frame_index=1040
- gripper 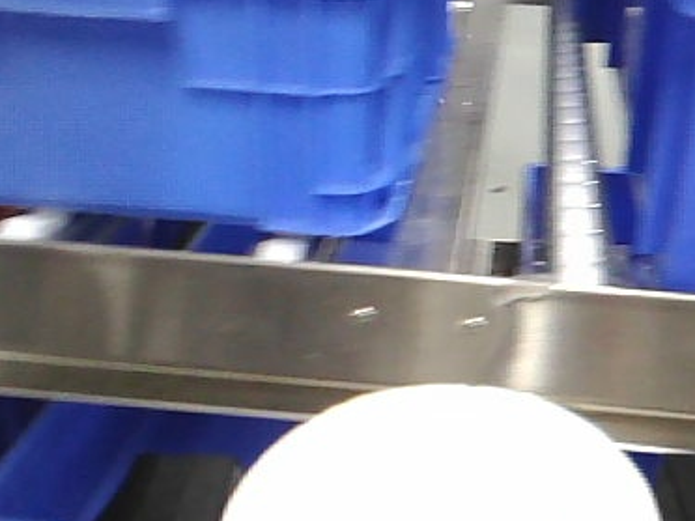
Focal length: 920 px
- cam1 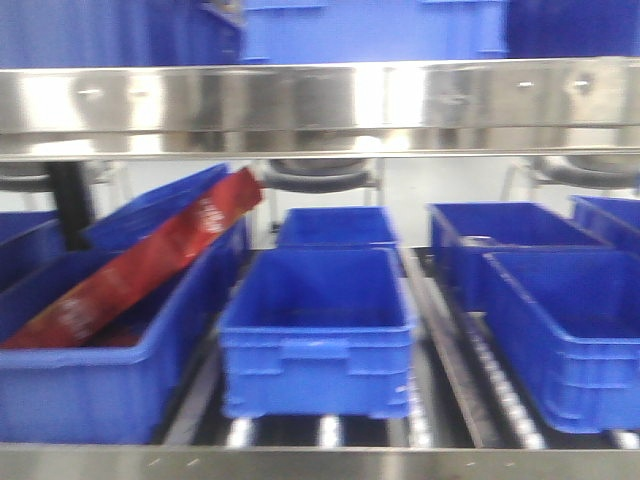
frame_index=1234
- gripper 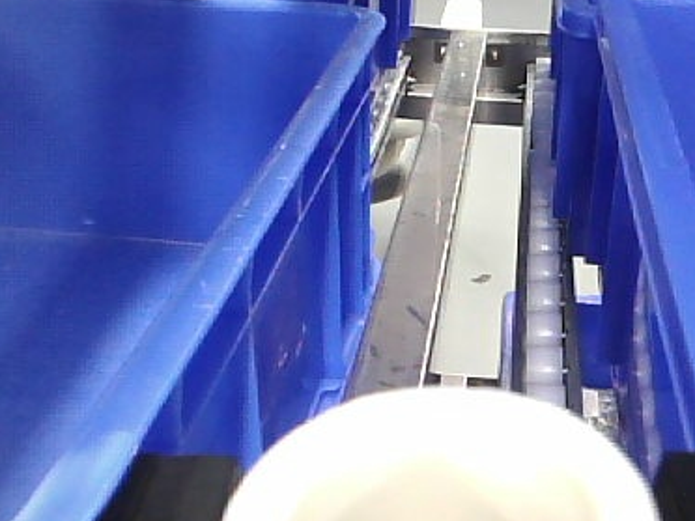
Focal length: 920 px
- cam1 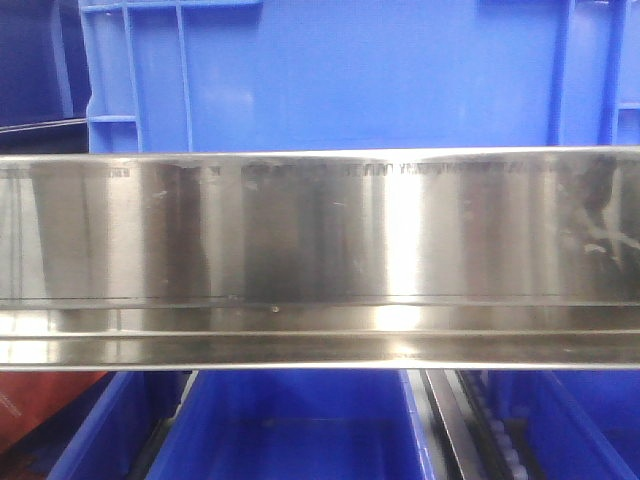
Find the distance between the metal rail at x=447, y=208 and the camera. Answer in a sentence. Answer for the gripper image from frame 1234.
I'd say 65.2 cm.
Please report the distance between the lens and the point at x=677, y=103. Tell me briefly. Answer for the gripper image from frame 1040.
42.7 cm, roughly.
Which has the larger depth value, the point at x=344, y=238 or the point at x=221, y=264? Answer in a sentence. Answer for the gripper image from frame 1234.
That's the point at x=344, y=238.
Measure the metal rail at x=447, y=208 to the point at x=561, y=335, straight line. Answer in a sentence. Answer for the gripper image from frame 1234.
It's about 13.9 cm.
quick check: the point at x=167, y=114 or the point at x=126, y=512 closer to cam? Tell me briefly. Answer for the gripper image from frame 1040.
Closer: the point at x=126, y=512
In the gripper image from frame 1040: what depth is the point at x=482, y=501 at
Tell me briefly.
11.1 cm from the camera.
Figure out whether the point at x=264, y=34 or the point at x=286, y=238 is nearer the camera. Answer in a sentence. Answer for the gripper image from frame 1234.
The point at x=286, y=238 is closer.
